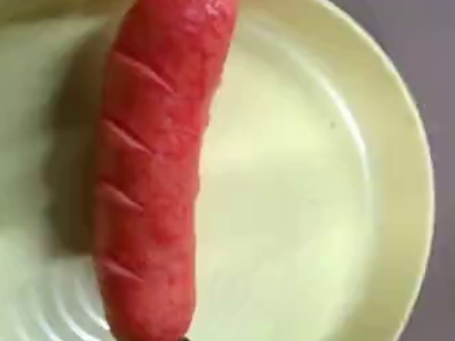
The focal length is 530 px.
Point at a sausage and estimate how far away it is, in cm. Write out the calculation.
Location: (167, 56)
Edge pixels: (97, 146), (197, 160)
Size in pixels = √((197 - 97)² + (160 - 146)²) = 101 px
Real size ≈ 2.4 cm
Distance = focal length · real size / size in pixels = 530 · 2.4 / 101 = 12.6 cm
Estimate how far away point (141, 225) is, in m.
0.124
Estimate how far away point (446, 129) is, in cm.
18.6
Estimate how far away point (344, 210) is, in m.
0.183
